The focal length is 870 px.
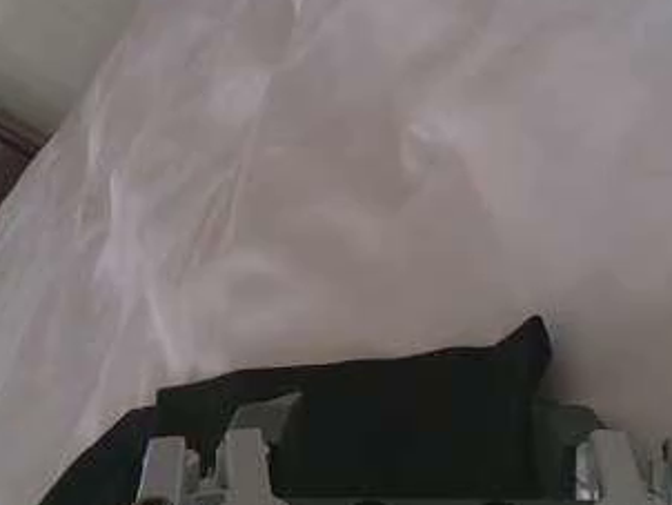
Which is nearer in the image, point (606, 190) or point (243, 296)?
point (606, 190)

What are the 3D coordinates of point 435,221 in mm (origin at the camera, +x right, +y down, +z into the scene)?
(28, -9, 245)

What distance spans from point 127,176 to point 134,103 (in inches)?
5.77

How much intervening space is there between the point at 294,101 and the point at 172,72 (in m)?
0.39

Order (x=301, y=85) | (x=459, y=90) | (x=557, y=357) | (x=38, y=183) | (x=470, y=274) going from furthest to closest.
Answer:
(x=38, y=183), (x=301, y=85), (x=459, y=90), (x=470, y=274), (x=557, y=357)

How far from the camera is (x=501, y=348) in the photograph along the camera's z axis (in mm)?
197

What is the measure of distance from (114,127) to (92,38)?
2.65m

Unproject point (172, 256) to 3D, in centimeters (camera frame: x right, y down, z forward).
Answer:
(-7.8, 0.2, 42.3)

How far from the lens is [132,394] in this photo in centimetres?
40.0

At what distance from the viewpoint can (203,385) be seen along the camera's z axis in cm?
31.2

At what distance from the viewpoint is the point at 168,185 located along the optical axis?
0.55 m

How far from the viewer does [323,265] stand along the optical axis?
0.28 metres

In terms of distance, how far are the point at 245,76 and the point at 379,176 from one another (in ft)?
0.87

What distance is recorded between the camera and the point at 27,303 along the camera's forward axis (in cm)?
71.5

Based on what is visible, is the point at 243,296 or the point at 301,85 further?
the point at 301,85

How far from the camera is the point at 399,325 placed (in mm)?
236

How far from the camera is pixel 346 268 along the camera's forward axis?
26.8 cm

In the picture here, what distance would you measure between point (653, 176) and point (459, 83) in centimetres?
9.5

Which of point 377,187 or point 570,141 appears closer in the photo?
point 570,141

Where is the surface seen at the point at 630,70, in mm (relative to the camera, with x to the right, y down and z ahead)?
(72, -45, 210)

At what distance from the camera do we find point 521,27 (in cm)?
25.7

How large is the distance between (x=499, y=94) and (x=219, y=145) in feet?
0.92

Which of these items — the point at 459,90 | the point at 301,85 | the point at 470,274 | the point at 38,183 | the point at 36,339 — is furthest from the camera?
the point at 38,183
